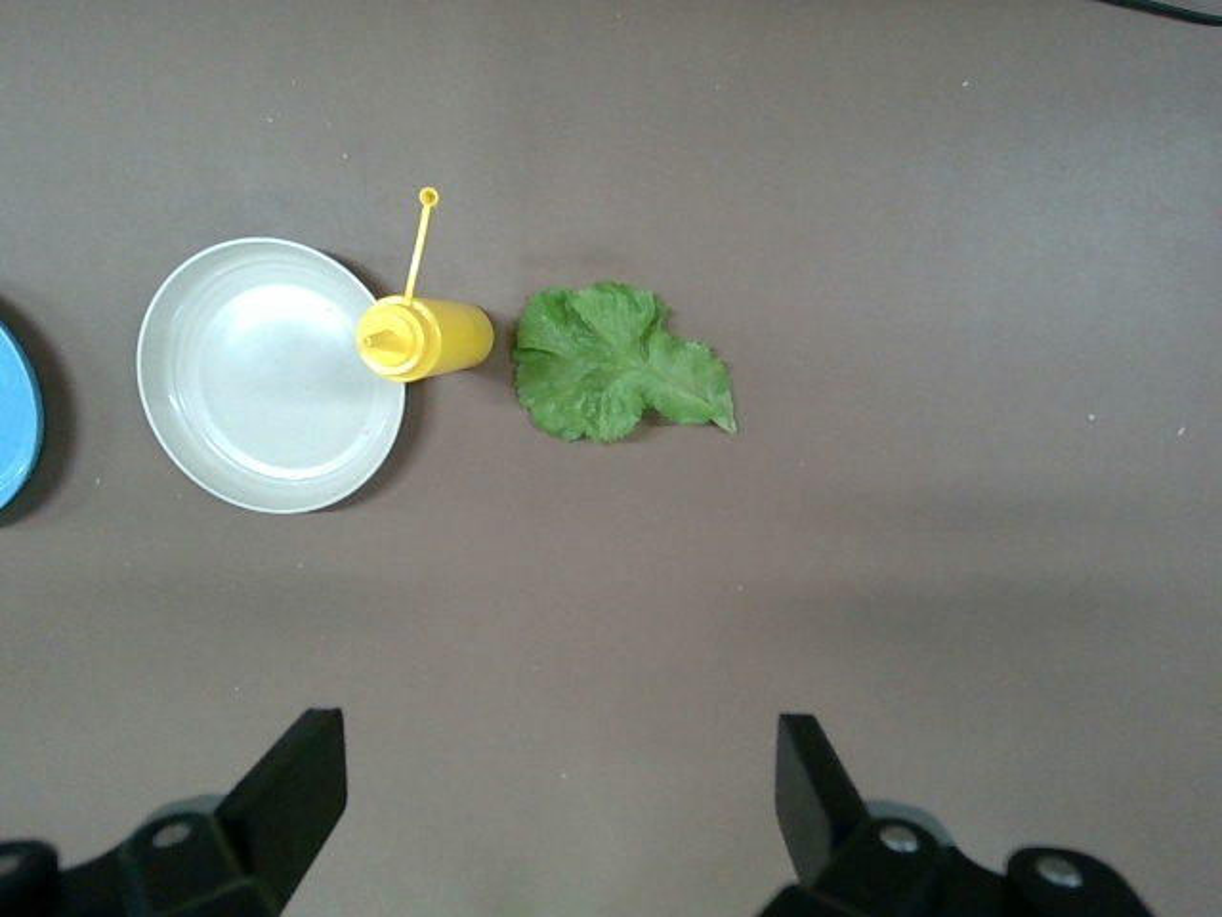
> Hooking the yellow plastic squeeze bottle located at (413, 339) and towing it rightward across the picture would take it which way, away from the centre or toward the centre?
toward the centre
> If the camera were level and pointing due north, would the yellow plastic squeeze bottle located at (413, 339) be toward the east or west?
west
